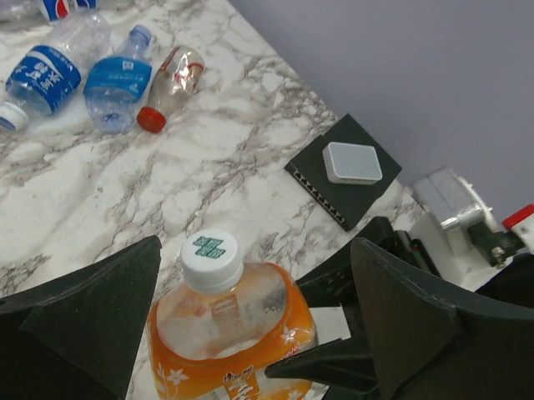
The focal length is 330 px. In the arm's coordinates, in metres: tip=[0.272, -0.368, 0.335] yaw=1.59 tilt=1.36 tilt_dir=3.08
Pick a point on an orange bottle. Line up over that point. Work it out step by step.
Orange bottle: pixel (236, 317)
Going straight down, the gripper lands at: (240, 259)
Offset right in the image ≈ 0.008 m
Offset up in the image ≈ -0.024 m
Image right, in the arm's axes = (cos(yaw), sin(yaw)) = (cos(1.59), sin(1.59)) = (-0.019, 1.000)
Image up, in the arm's axes = (-sin(yaw), cos(yaw)) = (-1.000, -0.019)
Move = offset right × image right + offset up × image up = 0.008 × (-0.019, 1.000) + (-0.024) × (-1.000, -0.019) = (0.024, 0.008) m
New position = tip + move = (0.272, -0.368) + (0.024, 0.008) = (0.296, -0.360) m
Distance to move = √(0.024² + 0.008²) = 0.025 m
Already lined up (within 0.02 m)? 0.025 ≥ 0.02, so no
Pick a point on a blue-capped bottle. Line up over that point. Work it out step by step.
Blue-capped bottle: pixel (119, 78)
Going straight down, the gripper lands at: (240, 259)
Offset right in the image ≈ -0.123 m
Offset up in the image ≈ 0.327 m
Image right, in the arm's axes = (cos(yaw), sin(yaw)) = (cos(1.59), sin(1.59)) = (-0.019, 1.000)
Image up, in the arm's axes = (-sin(yaw), cos(yaw)) = (-1.000, -0.019)
Move = offset right × image right + offset up × image up = -0.123 × (-0.019, 1.000) + 0.327 × (-1.000, -0.019) = (-0.325, -0.129) m
New position = tip + move = (0.272, -0.368) + (-0.325, -0.129) = (-0.053, -0.497) m
Distance to move = √((-0.325)² + (-0.129)²) = 0.350 m
Already lined up (within 0.02 m)? 0.350 ≥ 0.02, so no
